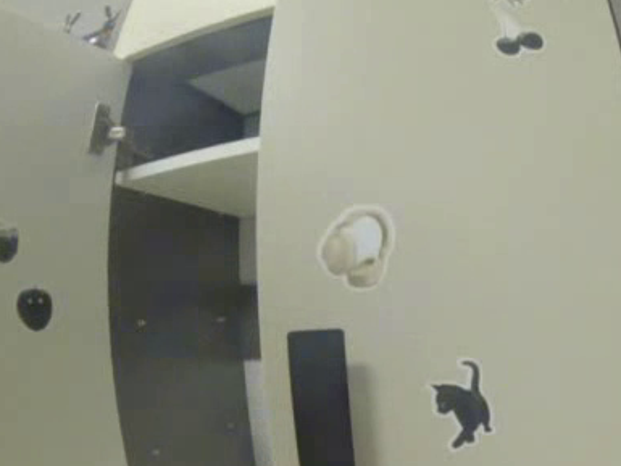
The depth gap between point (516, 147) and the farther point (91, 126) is 0.191 meters.
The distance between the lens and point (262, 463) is 0.689 meters.
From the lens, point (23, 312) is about 0.392 meters away.
